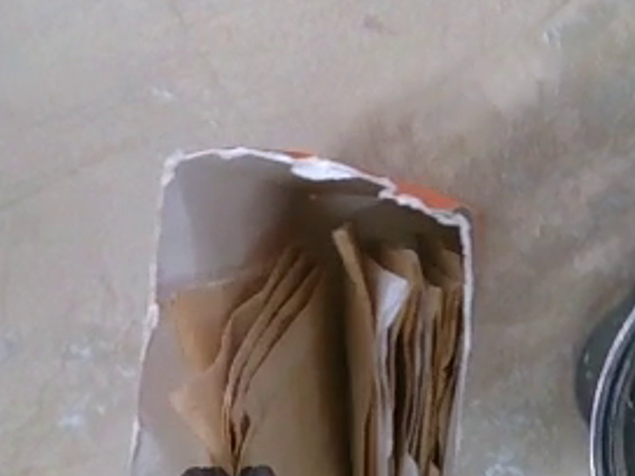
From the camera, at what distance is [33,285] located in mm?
313

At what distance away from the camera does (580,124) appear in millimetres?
281

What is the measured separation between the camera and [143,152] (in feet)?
1.00

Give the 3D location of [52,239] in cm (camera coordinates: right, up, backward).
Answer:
(-9.2, -0.1, -31.2)

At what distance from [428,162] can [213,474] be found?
0.569ft

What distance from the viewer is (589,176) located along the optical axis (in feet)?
0.92

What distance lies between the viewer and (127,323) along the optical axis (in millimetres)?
307

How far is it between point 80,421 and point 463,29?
0.594ft

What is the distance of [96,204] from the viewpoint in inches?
12.15

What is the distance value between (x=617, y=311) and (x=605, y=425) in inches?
3.28

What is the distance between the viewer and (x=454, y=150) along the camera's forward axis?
0.29m

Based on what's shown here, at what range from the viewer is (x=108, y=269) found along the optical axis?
1.010ft

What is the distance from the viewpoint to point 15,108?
0.31m

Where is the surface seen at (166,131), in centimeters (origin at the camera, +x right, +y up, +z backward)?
(-5.0, 3.5, -30.4)

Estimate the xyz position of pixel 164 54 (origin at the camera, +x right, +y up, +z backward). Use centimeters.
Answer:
(-5.1, 6.0, -30.5)

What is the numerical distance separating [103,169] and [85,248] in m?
0.03
